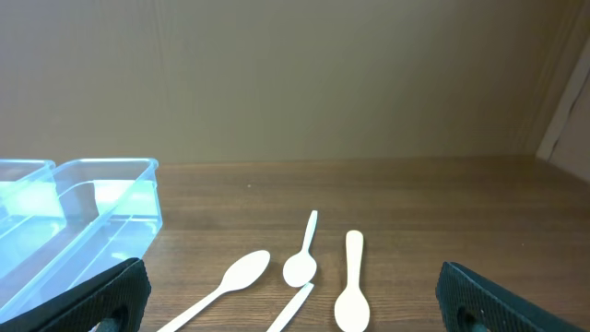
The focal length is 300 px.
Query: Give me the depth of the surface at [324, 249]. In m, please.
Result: 0.38 m
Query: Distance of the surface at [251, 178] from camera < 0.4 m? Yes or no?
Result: No
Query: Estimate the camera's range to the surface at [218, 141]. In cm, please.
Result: 61 cm
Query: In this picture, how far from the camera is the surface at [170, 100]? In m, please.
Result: 0.57 m
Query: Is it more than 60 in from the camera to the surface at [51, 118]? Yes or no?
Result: No
